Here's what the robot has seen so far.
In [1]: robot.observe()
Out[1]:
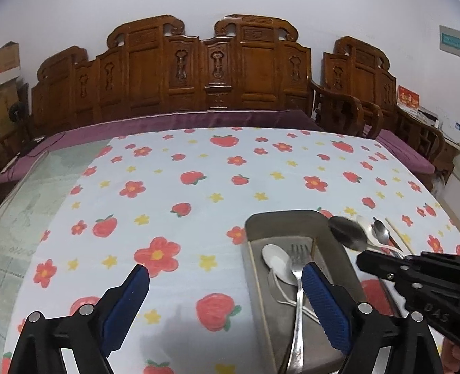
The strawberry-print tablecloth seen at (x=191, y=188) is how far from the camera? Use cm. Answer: Roughly 40.1 cm
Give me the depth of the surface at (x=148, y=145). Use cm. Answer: Roughly 56.6 cm
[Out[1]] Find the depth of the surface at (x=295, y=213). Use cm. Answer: Roughly 27.8 cm
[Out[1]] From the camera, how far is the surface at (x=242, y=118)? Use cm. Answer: Roughly 107.3 cm
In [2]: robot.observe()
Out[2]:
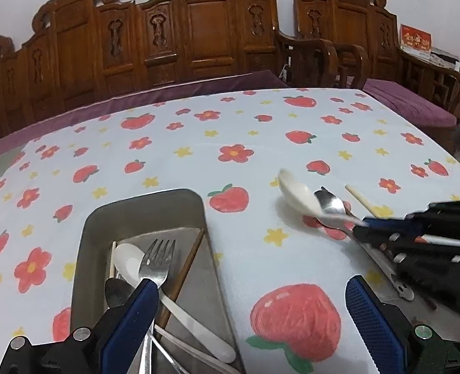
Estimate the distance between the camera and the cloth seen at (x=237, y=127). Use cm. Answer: Roughly 47.2 cm
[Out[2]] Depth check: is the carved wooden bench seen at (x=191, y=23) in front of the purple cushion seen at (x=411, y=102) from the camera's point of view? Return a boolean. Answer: False
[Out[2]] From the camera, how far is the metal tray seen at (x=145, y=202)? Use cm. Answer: Roughly 25.2 cm
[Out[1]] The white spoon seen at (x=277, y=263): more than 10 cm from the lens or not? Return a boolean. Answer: True
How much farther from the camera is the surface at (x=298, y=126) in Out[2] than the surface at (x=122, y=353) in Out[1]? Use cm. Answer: 31.5 cm
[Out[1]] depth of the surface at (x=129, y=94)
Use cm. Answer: Roughly 113.2 cm
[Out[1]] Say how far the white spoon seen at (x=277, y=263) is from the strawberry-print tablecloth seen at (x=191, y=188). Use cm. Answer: Roughly 22.7 cm
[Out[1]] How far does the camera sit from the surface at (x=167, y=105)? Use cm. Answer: Roughly 118.3 cm
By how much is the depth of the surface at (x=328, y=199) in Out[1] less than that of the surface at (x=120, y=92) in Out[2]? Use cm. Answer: 75.5 cm
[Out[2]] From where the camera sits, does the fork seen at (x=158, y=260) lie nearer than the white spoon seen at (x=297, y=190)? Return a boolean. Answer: True
